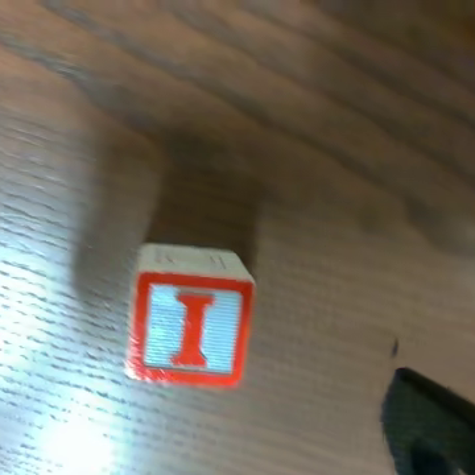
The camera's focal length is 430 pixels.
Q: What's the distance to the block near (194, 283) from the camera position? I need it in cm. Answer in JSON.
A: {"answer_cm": 10.5}
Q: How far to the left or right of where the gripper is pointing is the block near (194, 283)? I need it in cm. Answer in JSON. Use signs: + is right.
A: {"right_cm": 0.5}
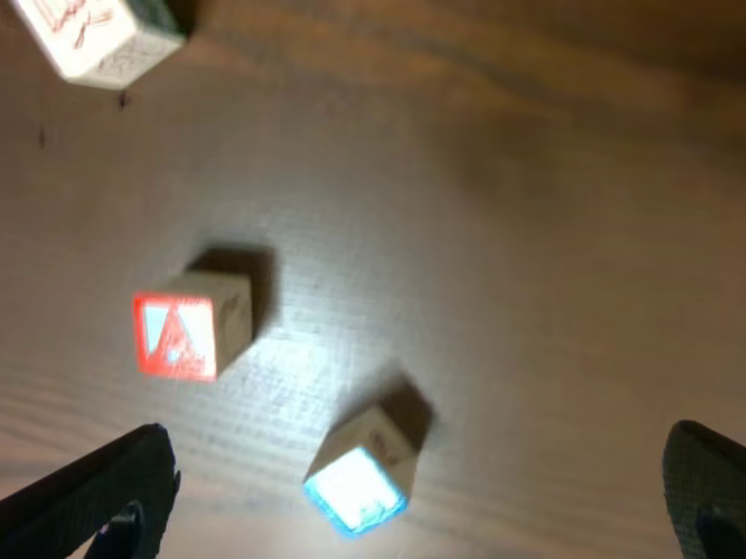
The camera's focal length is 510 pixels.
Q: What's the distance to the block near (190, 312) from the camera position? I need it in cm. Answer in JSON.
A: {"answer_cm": 17.0}
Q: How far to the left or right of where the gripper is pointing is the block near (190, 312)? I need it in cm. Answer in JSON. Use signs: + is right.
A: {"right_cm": -7.5}
